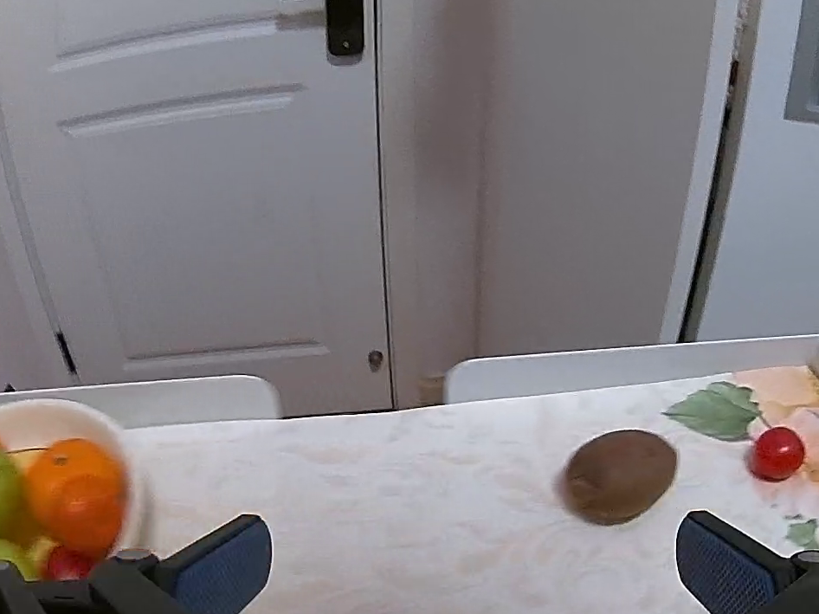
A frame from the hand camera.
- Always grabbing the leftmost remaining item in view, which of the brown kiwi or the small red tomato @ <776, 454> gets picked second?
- The small red tomato
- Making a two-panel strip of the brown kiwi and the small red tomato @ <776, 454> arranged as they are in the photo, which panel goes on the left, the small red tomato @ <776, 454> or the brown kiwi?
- The brown kiwi
